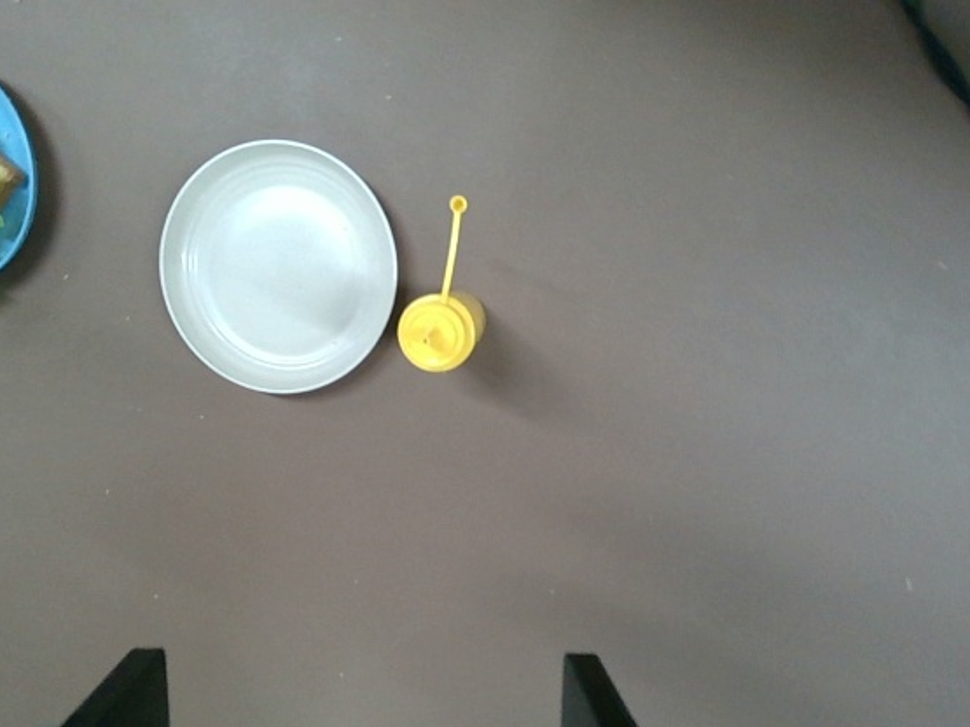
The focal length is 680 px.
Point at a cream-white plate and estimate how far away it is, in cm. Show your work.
Position in the image: (277, 252)
Edges: (277, 140), (277, 392)
Size in pixels = 392 − 140 = 252 px
Physical size ≈ 19.8 cm
Distance = focal length × physical size ÷ size in pixels = 680 × 19.8 ÷ 252 = 53.4 cm
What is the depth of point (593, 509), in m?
0.561
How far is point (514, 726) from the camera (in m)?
0.613
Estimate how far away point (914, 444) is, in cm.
51.4
